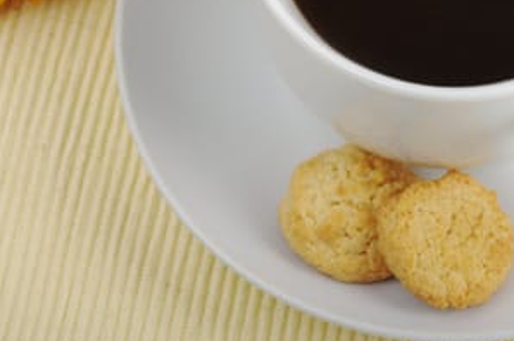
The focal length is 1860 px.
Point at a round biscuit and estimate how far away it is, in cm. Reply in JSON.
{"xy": [447, 240], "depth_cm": 42.9}
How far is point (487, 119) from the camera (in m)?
0.397
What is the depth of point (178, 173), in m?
0.439
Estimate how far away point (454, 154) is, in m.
0.415
